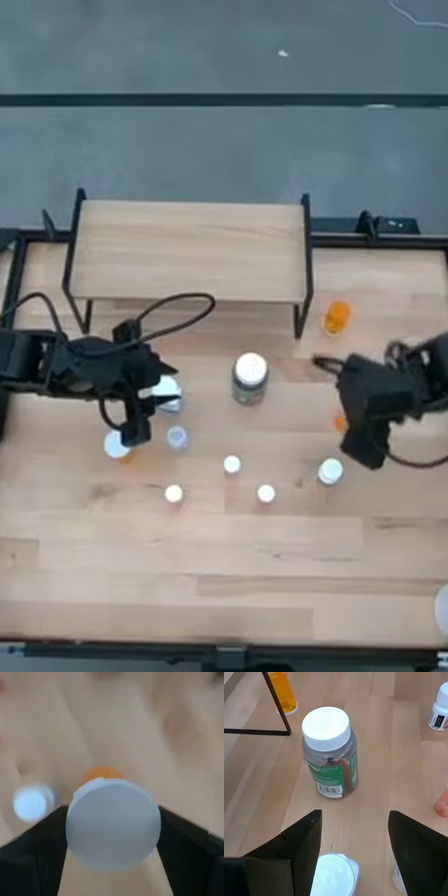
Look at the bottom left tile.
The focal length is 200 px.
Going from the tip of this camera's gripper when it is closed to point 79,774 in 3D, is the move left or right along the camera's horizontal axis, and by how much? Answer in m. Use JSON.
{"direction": "left", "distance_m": 0.041}

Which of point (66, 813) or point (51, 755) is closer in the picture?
point (66, 813)

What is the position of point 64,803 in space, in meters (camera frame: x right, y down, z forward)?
(-0.061, 0.025, 0.255)

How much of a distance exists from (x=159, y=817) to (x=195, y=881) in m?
0.030

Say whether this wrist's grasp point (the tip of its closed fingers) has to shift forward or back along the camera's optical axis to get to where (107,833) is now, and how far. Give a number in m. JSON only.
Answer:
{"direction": "back", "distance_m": 0.020}

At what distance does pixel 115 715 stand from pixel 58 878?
0.219 m

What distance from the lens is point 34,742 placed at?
25.1cm

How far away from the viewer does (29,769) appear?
251 mm

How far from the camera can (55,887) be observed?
0.079m

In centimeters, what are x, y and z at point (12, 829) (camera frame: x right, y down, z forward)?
(-13.1, 6.0, 25.1)

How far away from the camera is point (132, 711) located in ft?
0.851

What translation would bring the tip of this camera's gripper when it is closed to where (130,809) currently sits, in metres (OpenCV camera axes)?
(0.009, -0.008, -0.020)

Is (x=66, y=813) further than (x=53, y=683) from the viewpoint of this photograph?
No

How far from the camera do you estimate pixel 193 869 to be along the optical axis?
0.234 feet

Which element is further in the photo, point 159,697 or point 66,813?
point 159,697

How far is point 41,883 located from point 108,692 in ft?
0.806

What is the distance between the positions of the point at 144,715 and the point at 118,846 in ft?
0.686

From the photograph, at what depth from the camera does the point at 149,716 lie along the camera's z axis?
261 mm

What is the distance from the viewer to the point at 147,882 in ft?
0.864

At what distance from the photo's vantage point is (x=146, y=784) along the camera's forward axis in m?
0.261

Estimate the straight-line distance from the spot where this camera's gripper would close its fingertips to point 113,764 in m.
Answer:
0.154

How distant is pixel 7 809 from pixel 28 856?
22.5 centimetres

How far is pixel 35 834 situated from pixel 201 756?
247 millimetres

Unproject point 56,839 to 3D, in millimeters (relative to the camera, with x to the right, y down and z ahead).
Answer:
(-22, 21, 76)

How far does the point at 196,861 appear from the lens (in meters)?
0.070
